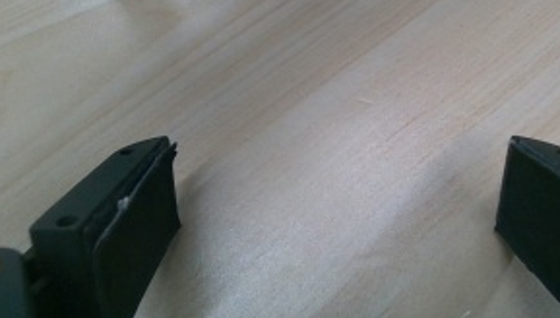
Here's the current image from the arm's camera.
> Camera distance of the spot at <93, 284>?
about 0.064 meters
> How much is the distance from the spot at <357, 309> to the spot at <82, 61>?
about 0.104 meters
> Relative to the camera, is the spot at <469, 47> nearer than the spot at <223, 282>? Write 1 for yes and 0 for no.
0
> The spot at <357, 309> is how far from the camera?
about 0.096 meters
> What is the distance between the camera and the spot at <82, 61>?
about 0.127 meters
